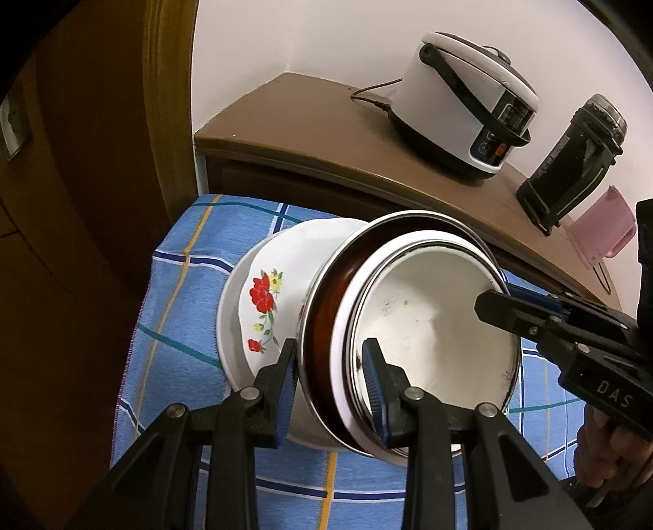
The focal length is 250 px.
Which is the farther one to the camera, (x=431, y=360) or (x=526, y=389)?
(x=526, y=389)

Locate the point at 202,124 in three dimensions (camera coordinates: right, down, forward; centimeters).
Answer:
(-15.4, -19.3, 23.5)

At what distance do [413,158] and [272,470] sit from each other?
1.289 feet

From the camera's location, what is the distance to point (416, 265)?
0.127 m

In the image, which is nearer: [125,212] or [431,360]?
[431,360]

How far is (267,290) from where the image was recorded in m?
0.173

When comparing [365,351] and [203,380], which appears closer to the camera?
[365,351]

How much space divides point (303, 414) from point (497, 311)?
0.133 m

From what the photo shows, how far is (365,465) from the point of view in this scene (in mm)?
153

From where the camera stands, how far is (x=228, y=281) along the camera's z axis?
0.192 meters

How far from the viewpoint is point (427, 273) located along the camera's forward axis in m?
0.133

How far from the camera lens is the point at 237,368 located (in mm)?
161

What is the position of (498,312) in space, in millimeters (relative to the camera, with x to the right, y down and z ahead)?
(94, 17, 113)

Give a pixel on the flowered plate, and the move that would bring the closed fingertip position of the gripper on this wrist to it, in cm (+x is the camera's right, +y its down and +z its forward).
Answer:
(261, 301), offset (-4.5, -2.0, 3.6)

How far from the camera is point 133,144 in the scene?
152mm

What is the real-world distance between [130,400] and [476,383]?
0.850 feet

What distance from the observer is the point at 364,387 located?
102 mm

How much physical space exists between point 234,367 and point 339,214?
0.229 m
